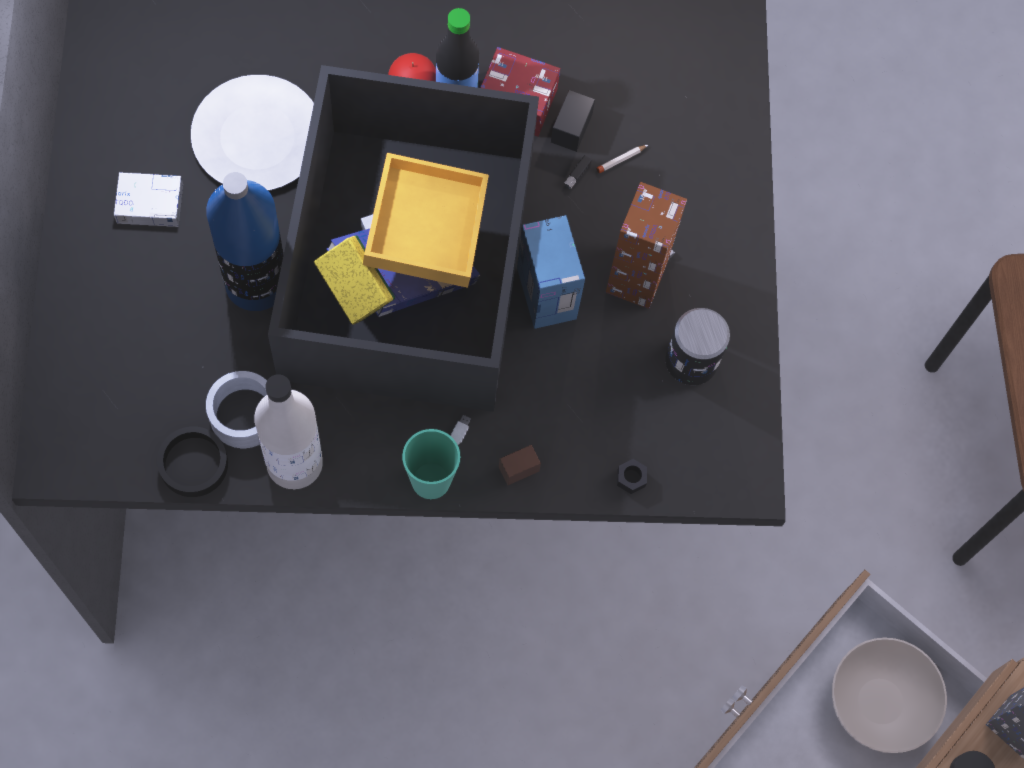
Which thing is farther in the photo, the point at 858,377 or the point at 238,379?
the point at 858,377

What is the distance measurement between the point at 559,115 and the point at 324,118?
34.3 centimetres

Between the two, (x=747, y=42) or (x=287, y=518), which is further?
(x=287, y=518)

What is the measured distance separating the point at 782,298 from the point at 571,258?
1.18 m

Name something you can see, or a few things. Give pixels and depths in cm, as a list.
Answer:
- bottle (246, 241): 232.2 cm
- box (645, 244): 238.6 cm

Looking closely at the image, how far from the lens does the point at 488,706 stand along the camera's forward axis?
322.9cm

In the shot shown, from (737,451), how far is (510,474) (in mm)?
320

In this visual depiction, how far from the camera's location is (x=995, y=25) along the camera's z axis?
3.76 metres

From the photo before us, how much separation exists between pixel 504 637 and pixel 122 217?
112.9 cm

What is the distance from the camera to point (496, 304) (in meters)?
2.56

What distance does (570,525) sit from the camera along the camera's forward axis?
3.35 metres

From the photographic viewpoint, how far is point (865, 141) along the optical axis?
3653mm

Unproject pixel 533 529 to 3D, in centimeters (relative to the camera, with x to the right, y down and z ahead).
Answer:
(3.9, 26.7, 334.5)

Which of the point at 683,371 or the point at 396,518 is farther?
the point at 396,518

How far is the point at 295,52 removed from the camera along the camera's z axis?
2682 mm

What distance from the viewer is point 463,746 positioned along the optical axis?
10.508ft

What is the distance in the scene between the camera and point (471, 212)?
8.090 feet

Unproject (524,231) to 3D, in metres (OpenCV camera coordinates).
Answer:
(0.017, -0.204, 2.441)
